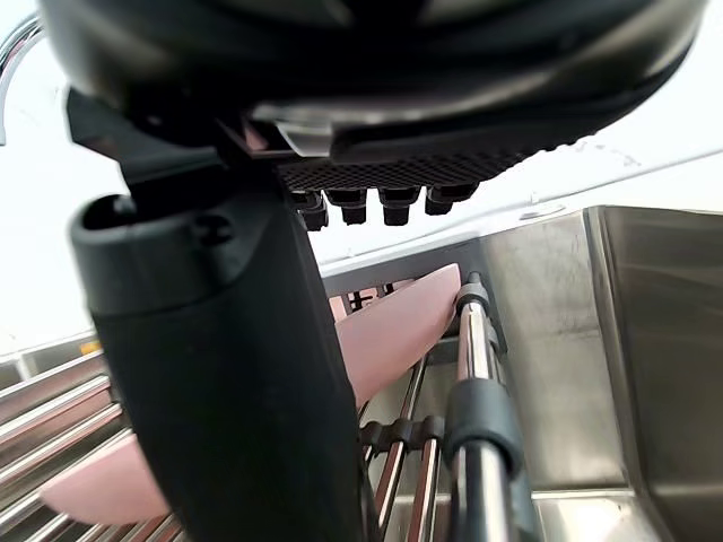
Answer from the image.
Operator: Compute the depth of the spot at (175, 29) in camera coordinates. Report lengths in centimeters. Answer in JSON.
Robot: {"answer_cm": 4.1}
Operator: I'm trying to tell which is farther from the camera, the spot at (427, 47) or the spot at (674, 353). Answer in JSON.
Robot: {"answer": "spot at (674, 353)"}
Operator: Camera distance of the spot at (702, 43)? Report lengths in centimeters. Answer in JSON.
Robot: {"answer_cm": 27.5}
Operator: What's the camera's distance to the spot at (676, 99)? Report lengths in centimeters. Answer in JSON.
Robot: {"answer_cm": 28.8}
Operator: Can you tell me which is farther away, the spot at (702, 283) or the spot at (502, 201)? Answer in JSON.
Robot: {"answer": "spot at (502, 201)"}
